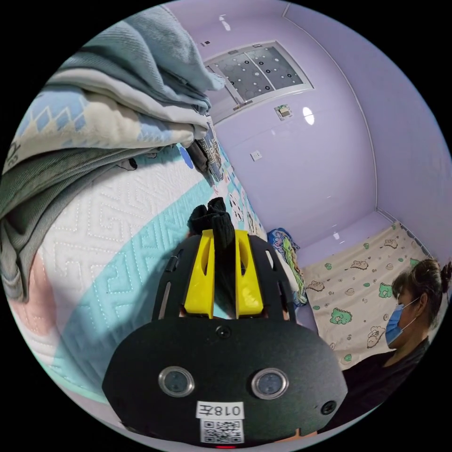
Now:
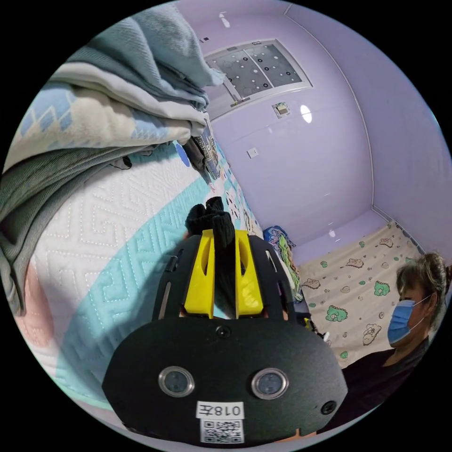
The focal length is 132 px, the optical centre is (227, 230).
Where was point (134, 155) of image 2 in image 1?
[140, 157]
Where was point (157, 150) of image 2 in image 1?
[162, 153]
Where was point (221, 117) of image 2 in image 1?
[224, 121]
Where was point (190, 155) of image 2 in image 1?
[194, 157]
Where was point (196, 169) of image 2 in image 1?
[199, 171]
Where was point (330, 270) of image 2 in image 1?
[335, 273]
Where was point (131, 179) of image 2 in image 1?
[137, 179]
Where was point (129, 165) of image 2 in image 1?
[135, 166]
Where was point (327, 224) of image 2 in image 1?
[331, 226]
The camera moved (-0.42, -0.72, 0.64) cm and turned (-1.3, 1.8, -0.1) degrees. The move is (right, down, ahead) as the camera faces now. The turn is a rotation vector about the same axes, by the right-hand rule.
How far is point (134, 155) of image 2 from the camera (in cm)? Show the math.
In image 1: (140, 157)
Lens distortion: too large to triangulate
Depth by eye ~ 17.3 cm
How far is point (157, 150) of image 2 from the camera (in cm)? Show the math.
In image 1: (162, 153)
Lens distortion: too large to triangulate
Depth by eye ~ 25.3 cm
